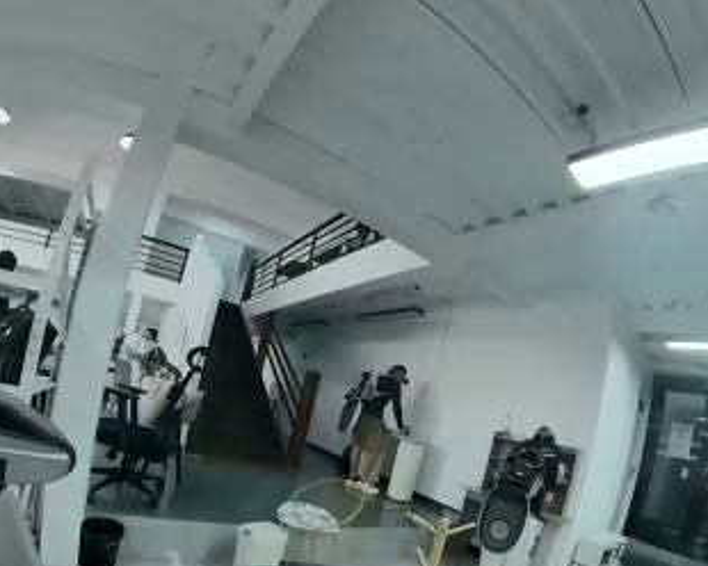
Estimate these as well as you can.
3D dist point (537,192) to point (284,320) - 16.4 feet
3D dist point (361,156) to point (268,94) - 2.4 feet
3D dist point (208,309) to point (416,190) - 8.6 feet
point (208,309) or point (416,190) farther away - point (208,309)
closer to camera (point (284,320) vs point (524,325)) - point (524,325)
camera depth of point (268,94) - 6.7 feet
